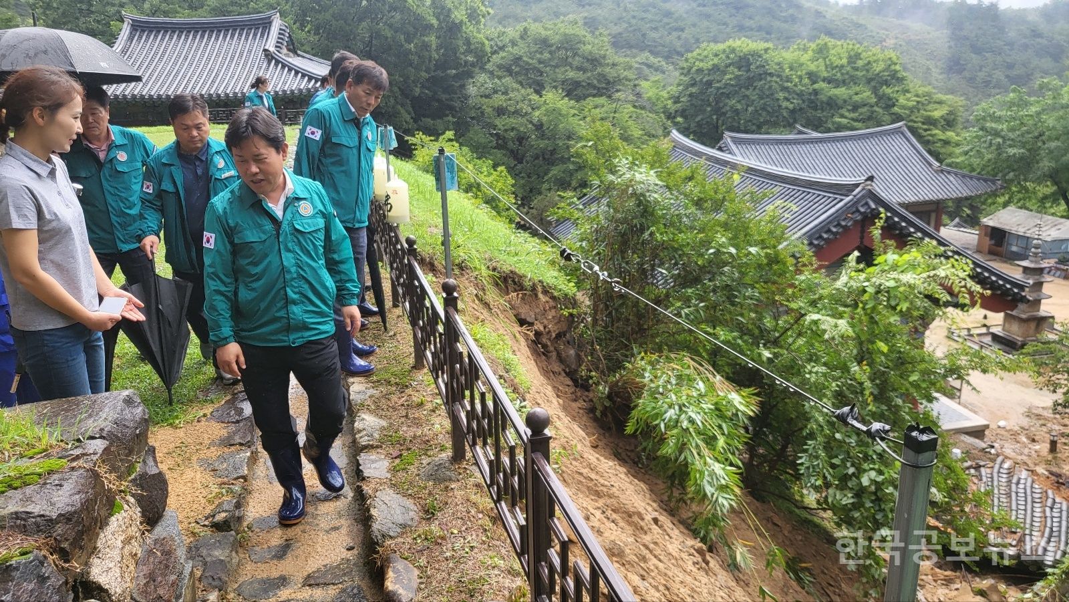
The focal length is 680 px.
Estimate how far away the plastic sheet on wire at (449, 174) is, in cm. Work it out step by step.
Endpoints: (445, 153), (448, 191)
Physical size ≈ 30.4 cm
Size in pixels = √((448 − 445)² + (191 − 153)²) = 38 px
Distance from the camera = focal length × physical size ÷ size in pixels = 680 × 30.4 ÷ 38 = 544.0 cm
